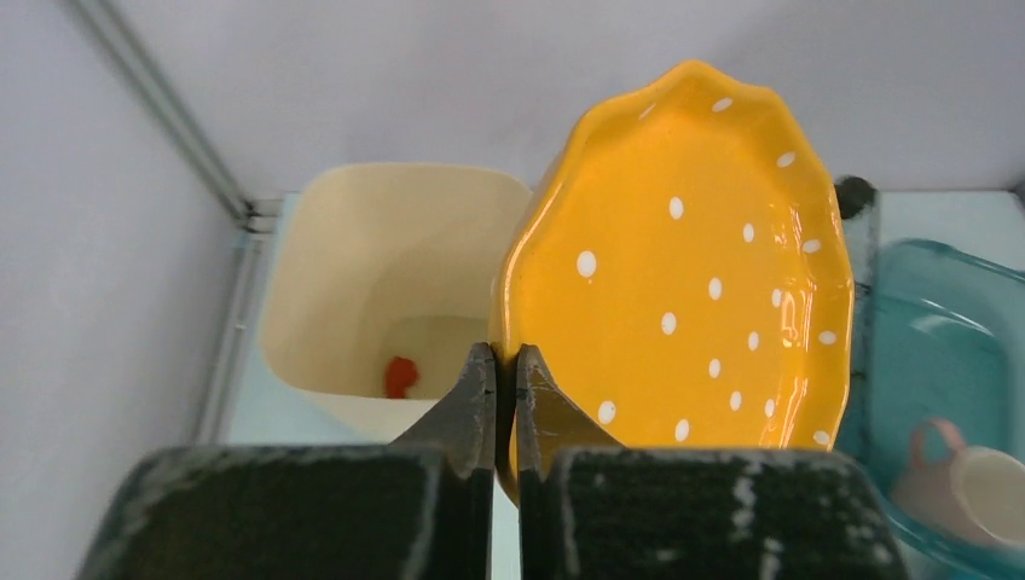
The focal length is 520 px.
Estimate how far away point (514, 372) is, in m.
0.12
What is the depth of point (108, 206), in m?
0.53
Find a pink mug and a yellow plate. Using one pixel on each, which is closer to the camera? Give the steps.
Pink mug: pixel (959, 494), depth ~ 47.1 cm
Yellow plate: pixel (673, 289), depth ~ 19.6 cm
Depths: 19.6 < 47.1
Answer: yellow plate
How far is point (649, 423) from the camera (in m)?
0.20
